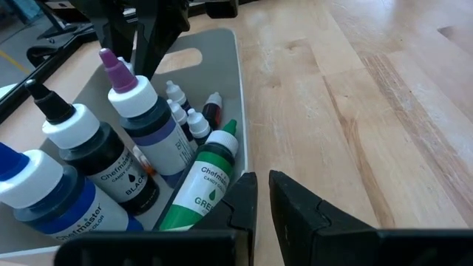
If you cut the picture in two and binned the half with the blue-capped bottle at (x=44, y=195), which half, left or right, did you bin?
a: left
b: right
a
Measuring sideways from the blue-capped bottle at (x=44, y=195), which edge of the frame, right or left, could a ruler reach in the shortest distance?
a: right
b: left
b
